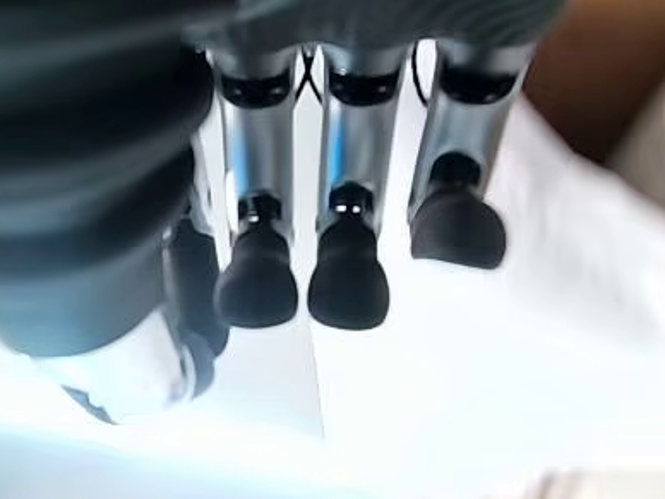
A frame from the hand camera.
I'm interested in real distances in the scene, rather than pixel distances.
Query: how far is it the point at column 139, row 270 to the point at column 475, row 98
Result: 72 millimeters
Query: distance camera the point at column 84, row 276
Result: 81 millimeters
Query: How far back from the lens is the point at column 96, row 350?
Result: 110 millimeters
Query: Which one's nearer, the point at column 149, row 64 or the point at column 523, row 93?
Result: the point at column 149, row 64
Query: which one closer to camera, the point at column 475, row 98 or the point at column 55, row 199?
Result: the point at column 55, row 199
